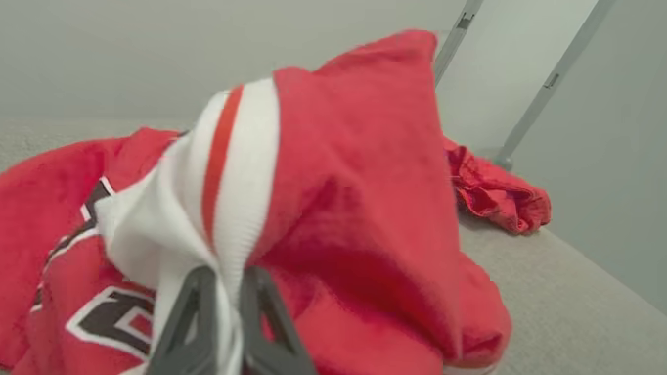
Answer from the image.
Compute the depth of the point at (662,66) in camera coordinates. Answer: Approx. 34.2in.
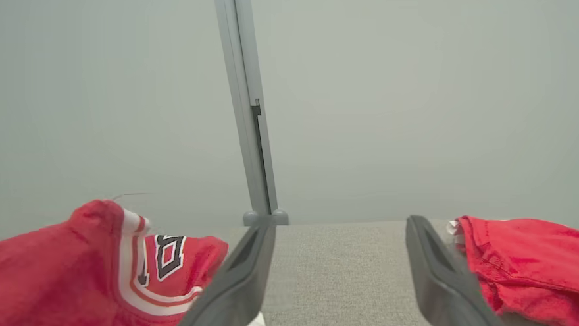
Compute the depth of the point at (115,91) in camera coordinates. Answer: Approx. 29.9in.
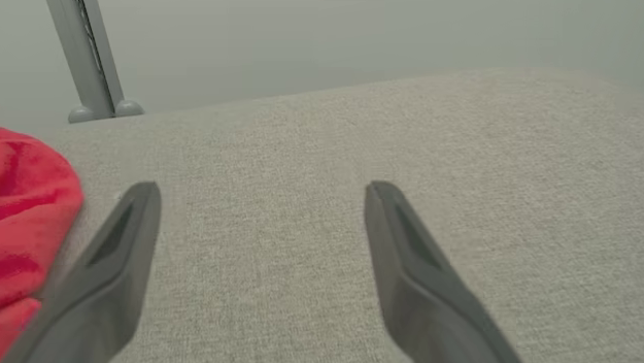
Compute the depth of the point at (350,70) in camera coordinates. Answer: Approx. 29.5in.
